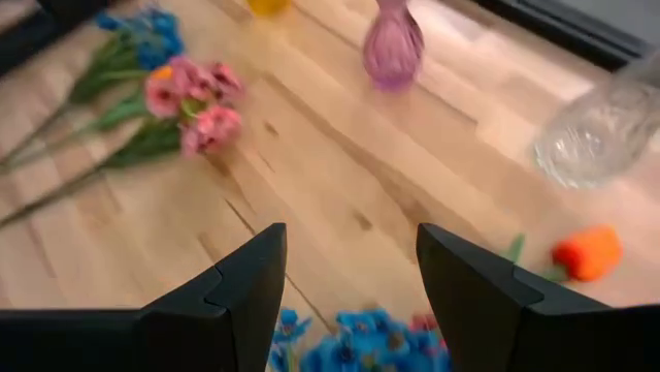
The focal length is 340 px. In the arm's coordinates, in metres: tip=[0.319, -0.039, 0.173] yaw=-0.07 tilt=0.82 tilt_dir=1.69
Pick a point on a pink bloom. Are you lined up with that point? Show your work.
Pink bloom: at (163, 99)
Spot straight below the gripper: (386, 300)
Error right in the picture ≈ -0.192 m
Error up in the picture ≈ 0.174 m
Picture right, in the arm's axes = (cos(yaw), sin(yaw)) = (cos(-0.07), sin(-0.07)) = (0.998, -0.070)
Picture up, in the arm's axes = (-sin(yaw), cos(yaw)) = (0.070, 0.998)
Move = error right × picture right + error up × picture up = -0.192 × (0.998, -0.070) + 0.174 × (0.070, 0.998) = (-0.179, 0.187) m
Target = tip + move = (0.319, -0.039) + (-0.179, 0.187) = (0.140, 0.148) m
Distance to move = √((-0.179)² + 0.187²) = 0.259 m
Lined up (within 0.02 m)? 0.259 ≥ 0.02, so no
